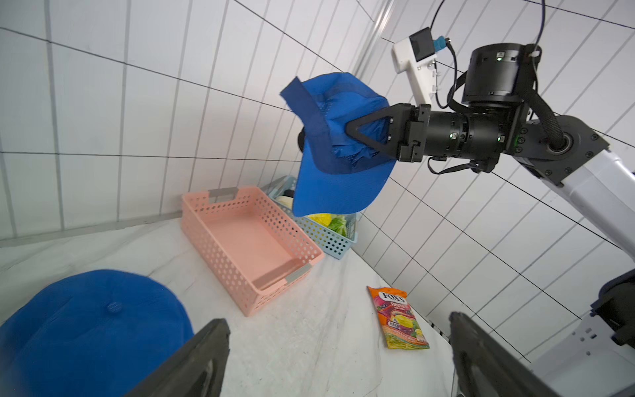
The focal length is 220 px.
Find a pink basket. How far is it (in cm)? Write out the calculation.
Pixel: (259, 252)
Opposite edges: (207, 263), (280, 209)
Span in pixels = sqrt((280 - 207)^2 + (263 - 209)^2) = 91 px
Real span ≈ 21.4 cm
Distance from the camera = focal length * real span / span in pixels = 220 * 21.4 / 91 = 51.7 cm
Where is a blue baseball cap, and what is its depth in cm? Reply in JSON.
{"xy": [345, 170], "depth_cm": 31.6}
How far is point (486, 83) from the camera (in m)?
0.249
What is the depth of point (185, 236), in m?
0.503
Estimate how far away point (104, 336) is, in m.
0.253
